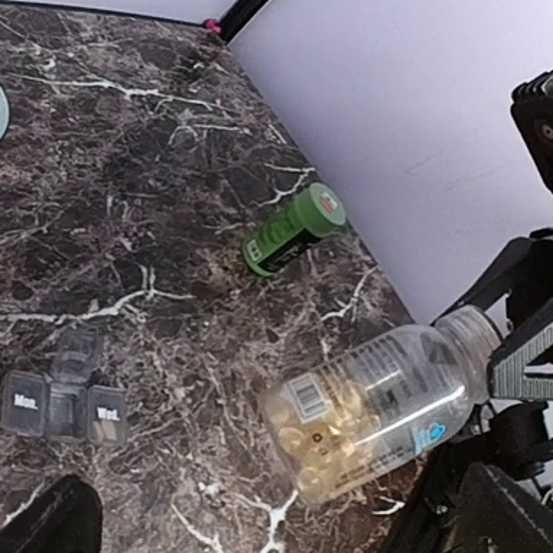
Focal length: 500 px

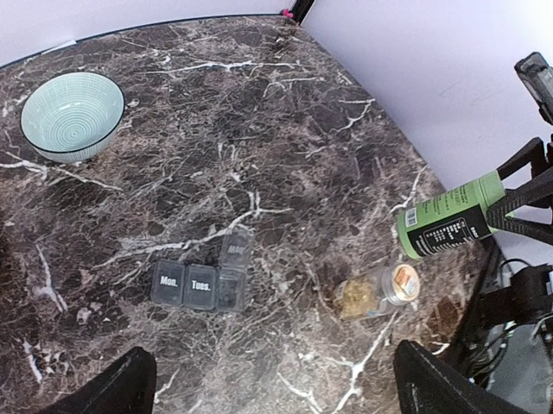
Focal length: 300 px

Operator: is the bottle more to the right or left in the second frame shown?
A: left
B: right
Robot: B
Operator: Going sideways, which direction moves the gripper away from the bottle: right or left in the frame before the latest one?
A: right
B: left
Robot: B
